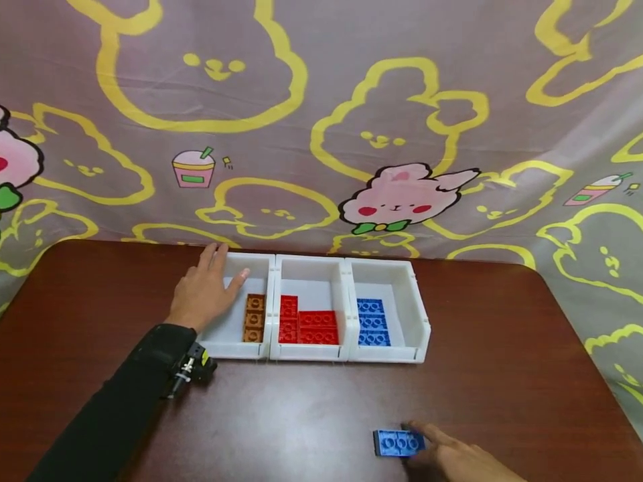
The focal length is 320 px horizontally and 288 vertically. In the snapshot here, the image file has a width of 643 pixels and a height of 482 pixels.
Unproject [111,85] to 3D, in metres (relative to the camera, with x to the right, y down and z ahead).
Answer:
(-0.209, -0.171, 0.305)

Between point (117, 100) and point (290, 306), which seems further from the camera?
point (290, 306)

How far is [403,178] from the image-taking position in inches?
18.36

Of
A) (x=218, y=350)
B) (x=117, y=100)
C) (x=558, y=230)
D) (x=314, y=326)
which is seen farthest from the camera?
(x=558, y=230)

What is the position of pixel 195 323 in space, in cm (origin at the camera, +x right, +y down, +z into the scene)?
(-16.4, 11.9, 40.6)

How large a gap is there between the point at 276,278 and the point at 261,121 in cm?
26.8

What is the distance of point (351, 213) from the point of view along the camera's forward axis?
538 millimetres

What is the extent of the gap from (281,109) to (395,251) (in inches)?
16.46

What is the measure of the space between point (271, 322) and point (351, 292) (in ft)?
0.455

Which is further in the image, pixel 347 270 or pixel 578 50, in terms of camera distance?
pixel 347 270

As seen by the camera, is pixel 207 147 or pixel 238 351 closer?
pixel 207 147

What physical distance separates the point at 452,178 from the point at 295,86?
0.885 ft

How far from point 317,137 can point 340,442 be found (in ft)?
1.477

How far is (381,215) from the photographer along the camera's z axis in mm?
543

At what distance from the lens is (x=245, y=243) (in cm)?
62.4

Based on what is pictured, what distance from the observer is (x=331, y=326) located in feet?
1.796

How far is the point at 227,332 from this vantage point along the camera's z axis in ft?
1.666

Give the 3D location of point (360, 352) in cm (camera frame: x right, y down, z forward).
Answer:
(6.0, 19.1, 50.1)

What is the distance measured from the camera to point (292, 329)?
0.522 meters

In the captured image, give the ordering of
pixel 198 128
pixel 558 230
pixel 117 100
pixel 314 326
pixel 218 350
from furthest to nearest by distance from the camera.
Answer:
pixel 558 230, pixel 314 326, pixel 218 350, pixel 198 128, pixel 117 100

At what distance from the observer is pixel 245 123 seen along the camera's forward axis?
36.7 cm

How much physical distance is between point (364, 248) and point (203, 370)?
15.35 inches

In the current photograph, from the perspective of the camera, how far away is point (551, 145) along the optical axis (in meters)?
0.445
